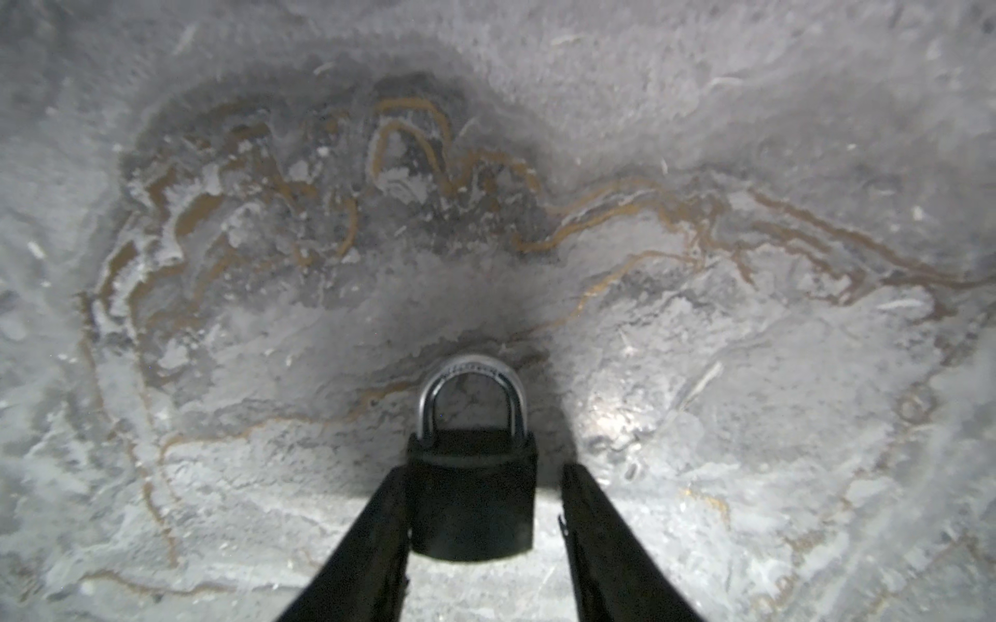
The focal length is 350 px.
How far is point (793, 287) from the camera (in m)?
0.082
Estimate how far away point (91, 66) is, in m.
0.073
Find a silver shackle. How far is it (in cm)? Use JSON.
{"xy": [465, 364], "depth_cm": 8.8}
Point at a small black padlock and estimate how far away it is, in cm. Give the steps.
Position in the image: (472, 469)
Endpoints: (407, 457), (537, 457)
Apparent size = 537 - 407 = 130 px
Actual size ≈ 3.1 cm
Distance from the camera = focal length · actual size / apparent size = 350 · 3.1 / 130 = 8.3 cm
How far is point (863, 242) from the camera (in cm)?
7.9
